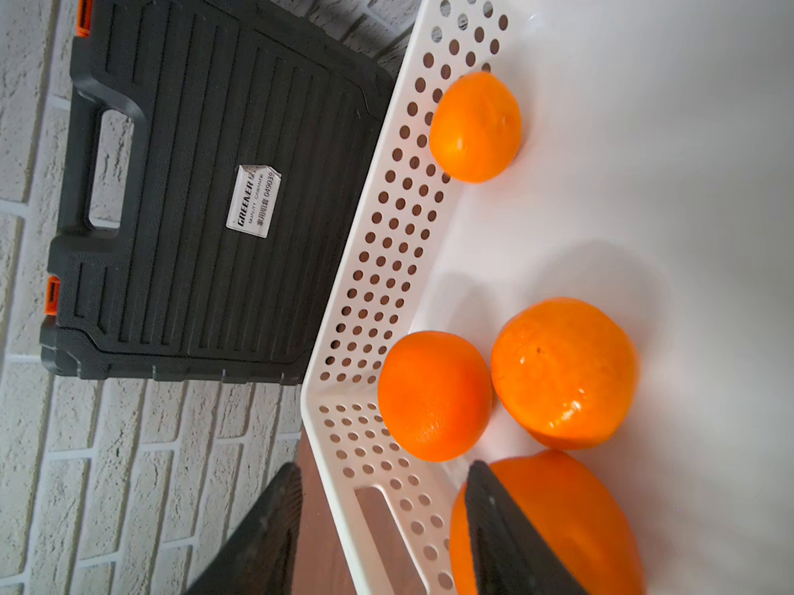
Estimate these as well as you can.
If a tool sits on the right side of the orange at 476,125 in the camera's view and pushes it sideways, will the orange at 476,125 move away from the gripper?
no
If you stood in front of the camera facing into its lens, which hand would be on the side of the white basket at 657,182: left or right?
left
If the orange at 476,125 slid a bit leftward in the camera's view, would the room between it and the gripper become smaller or larger?
smaller
Relative to the white basket at 657,182, is the camera's pointing error a leftward one?
yes
